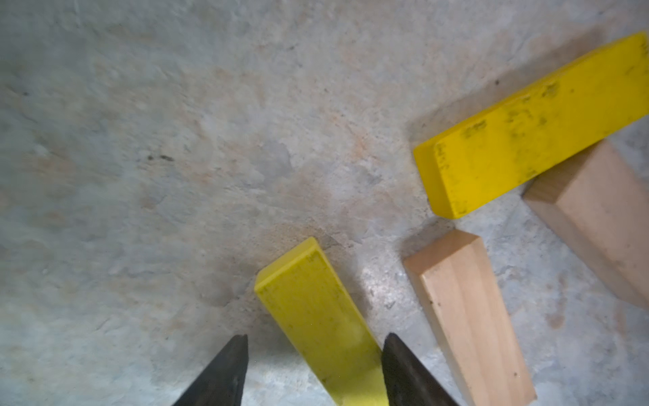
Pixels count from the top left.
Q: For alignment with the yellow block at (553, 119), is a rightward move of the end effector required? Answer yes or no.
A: yes
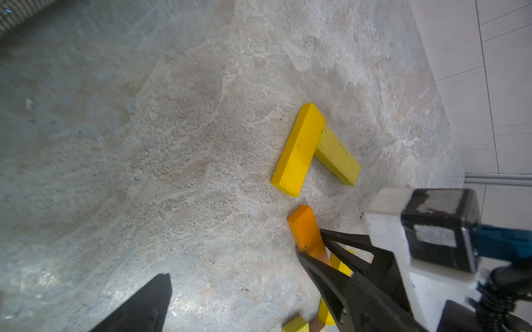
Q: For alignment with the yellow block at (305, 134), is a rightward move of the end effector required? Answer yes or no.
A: yes
